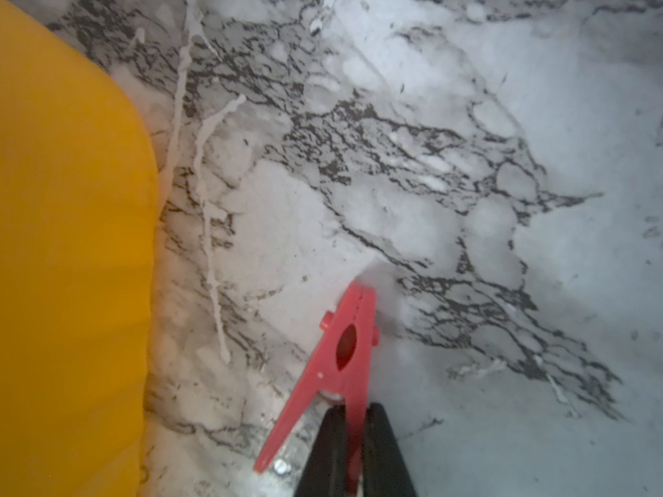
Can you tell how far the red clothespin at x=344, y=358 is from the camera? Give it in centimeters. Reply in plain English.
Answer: About 9.3 cm.
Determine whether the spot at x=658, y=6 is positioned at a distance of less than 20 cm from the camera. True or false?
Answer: true
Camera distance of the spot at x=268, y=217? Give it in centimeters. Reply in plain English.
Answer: It's about 10.2 cm away.
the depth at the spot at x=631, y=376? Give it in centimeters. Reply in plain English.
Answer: Depth: 8.3 cm.
